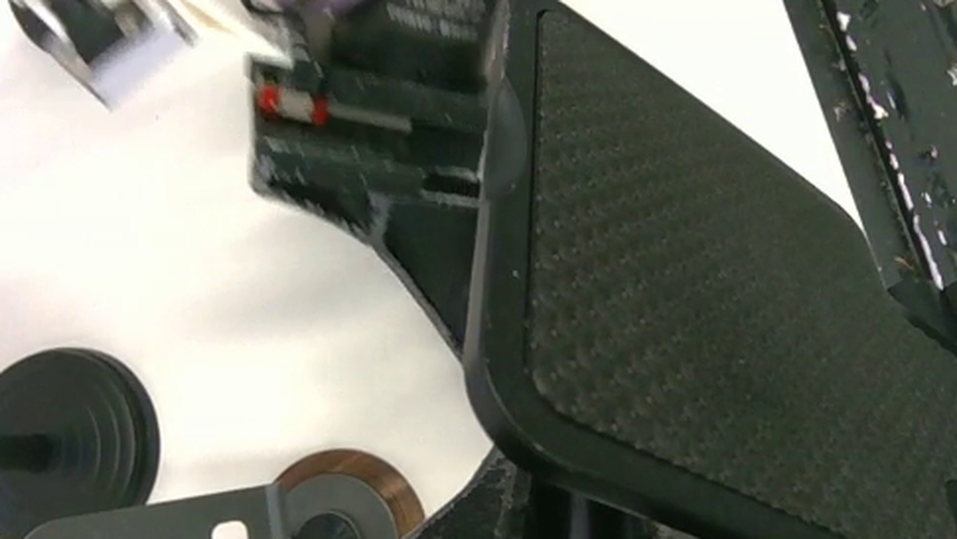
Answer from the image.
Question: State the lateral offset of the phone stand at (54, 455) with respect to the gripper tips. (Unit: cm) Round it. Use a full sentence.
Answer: The left-right offset of the phone stand at (54, 455) with respect to the end effector is 28 cm left.

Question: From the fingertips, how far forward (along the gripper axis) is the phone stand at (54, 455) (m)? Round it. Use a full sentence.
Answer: The approach-axis offset between the TCP and the phone stand at (54, 455) is 0.15 m.

